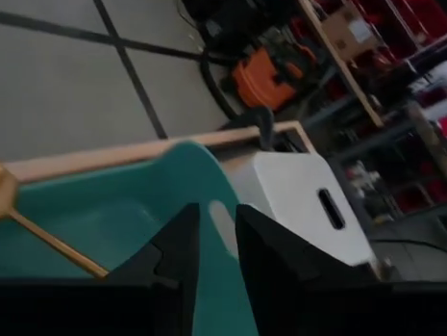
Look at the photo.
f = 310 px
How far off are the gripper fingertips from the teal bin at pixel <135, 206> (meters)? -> 0.155 m
